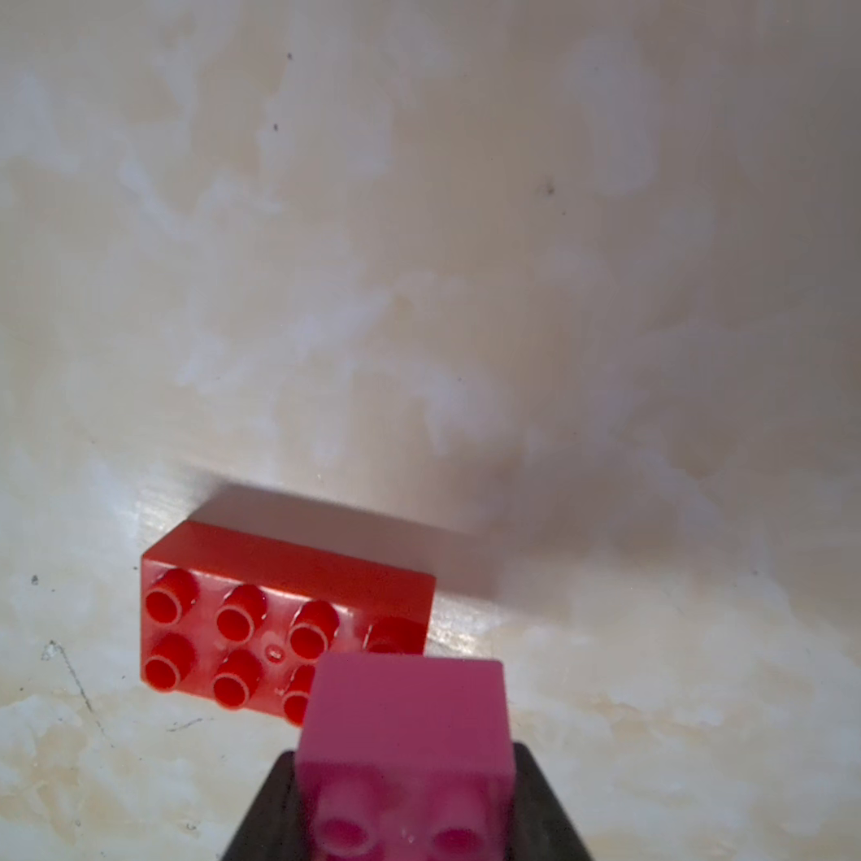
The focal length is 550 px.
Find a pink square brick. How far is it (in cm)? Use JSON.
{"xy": [406, 737], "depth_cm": 8.2}
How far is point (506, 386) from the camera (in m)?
0.117
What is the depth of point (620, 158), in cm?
10.2
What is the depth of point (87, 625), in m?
0.151
